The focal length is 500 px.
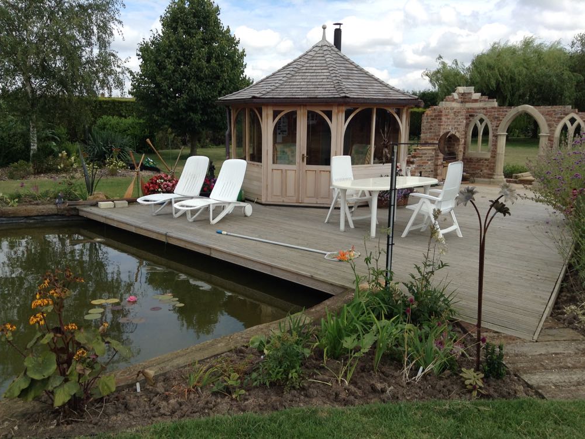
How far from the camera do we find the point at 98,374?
117 inches

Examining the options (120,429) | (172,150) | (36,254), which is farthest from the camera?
(172,150)

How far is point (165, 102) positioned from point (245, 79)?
368 cm

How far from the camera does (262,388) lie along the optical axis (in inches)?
126

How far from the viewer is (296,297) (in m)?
6.03

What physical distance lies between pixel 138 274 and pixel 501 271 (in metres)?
4.55

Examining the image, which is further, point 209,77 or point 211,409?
point 209,77

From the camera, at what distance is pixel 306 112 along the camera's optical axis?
933 cm

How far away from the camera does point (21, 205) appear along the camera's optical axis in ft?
31.7

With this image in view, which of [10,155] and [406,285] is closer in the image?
[406,285]

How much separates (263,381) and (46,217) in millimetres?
7898

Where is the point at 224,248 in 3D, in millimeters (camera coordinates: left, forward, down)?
(883, 6523, 382)

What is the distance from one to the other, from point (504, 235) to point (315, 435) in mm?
5643

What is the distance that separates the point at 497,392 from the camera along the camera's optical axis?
3152 millimetres

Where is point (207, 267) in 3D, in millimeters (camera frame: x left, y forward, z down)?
(1203, 7105, 683)

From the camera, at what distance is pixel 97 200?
9945 millimetres

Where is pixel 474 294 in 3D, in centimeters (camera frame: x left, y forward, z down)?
(-174, 479, 72)

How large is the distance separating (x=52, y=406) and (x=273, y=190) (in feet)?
23.3

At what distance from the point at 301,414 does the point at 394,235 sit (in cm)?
475

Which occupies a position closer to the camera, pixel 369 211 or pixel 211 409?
pixel 211 409

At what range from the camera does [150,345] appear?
4.62 meters

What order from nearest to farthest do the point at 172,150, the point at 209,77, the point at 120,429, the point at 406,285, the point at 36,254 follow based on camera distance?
the point at 120,429 < the point at 406,285 < the point at 36,254 < the point at 209,77 < the point at 172,150

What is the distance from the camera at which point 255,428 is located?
9.07 ft
